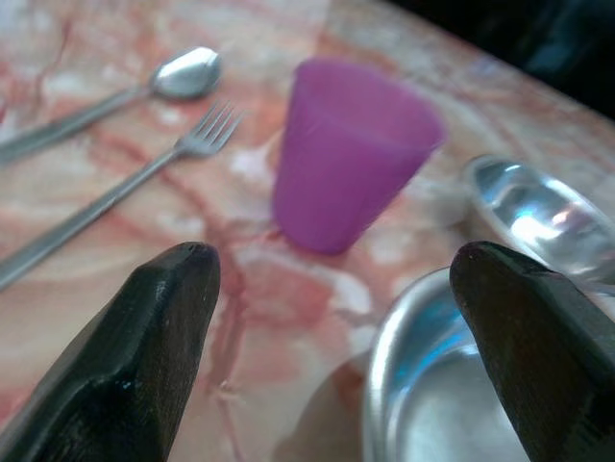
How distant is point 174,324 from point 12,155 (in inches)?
6.87

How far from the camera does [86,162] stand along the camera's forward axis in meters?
0.199

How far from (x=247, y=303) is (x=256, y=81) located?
0.226m

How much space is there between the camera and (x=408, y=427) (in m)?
0.152

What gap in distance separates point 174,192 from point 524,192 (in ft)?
0.786

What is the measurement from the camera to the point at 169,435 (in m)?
0.073

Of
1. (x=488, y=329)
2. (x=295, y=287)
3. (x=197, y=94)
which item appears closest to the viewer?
(x=488, y=329)

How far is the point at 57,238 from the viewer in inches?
6.35

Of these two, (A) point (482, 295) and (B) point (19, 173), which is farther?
(B) point (19, 173)

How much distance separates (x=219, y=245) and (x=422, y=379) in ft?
0.366

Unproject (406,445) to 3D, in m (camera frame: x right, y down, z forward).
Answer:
(0.037, 0.081, 0.148)

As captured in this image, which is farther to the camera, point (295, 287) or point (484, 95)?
point (484, 95)

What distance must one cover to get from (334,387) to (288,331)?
3.0 centimetres

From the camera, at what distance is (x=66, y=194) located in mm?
180

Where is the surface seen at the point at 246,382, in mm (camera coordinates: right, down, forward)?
(-25, 58, 149)

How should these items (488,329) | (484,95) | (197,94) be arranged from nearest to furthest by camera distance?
1. (488,329)
2. (197,94)
3. (484,95)

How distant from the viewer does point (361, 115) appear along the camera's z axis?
0.189 m

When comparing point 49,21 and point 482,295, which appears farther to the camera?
point 49,21

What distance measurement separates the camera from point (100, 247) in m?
0.167

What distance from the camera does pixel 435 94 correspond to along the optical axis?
1.640 ft

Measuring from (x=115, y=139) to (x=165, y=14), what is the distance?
0.217 metres

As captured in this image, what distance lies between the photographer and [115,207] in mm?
186

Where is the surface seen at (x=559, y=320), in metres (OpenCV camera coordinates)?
(0.042, 0.015, 0.066)
